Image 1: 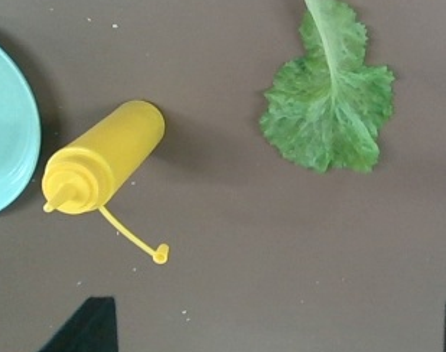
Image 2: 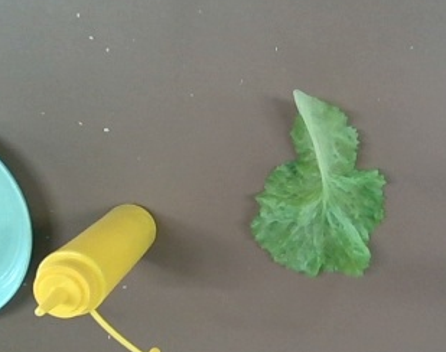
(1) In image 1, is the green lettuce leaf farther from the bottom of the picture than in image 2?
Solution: Yes.
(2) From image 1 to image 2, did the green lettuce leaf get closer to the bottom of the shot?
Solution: Yes.
